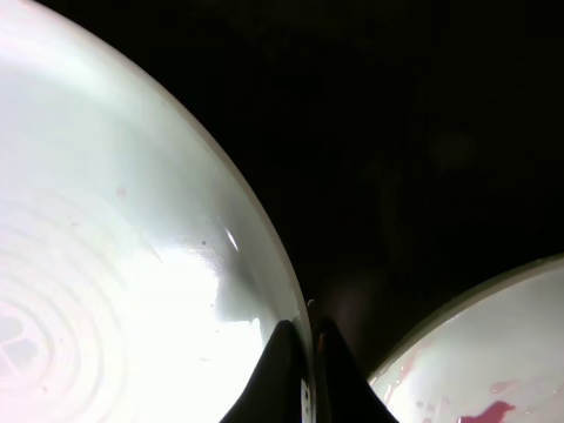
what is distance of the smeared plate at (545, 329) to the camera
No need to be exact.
11 cm

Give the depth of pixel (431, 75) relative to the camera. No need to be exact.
10 cm

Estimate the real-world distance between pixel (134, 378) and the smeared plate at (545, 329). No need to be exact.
12 cm

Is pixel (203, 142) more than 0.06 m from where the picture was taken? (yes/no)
yes

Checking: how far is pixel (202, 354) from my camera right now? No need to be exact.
11 cm

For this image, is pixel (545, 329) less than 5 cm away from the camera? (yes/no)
no

